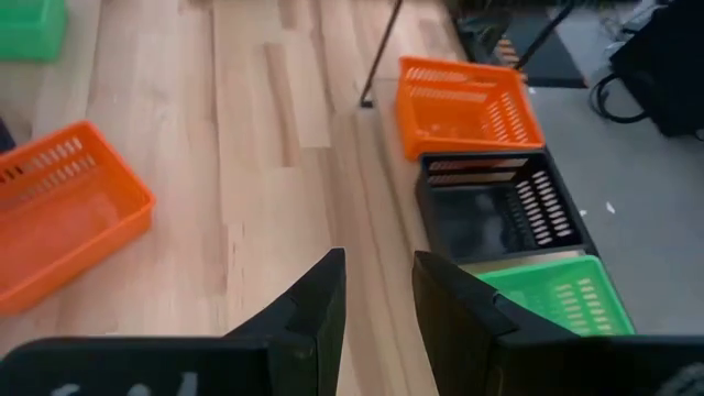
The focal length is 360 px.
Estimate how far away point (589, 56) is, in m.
2.117
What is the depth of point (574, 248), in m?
0.339
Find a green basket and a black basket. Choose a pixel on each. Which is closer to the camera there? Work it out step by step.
Green basket: pixel (563, 289), depth ≈ 35.6 cm
Black basket: pixel (499, 213), depth ≈ 41.0 cm
Depths: 35.6 < 41.0
Closer to the camera: green basket
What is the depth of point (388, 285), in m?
0.391
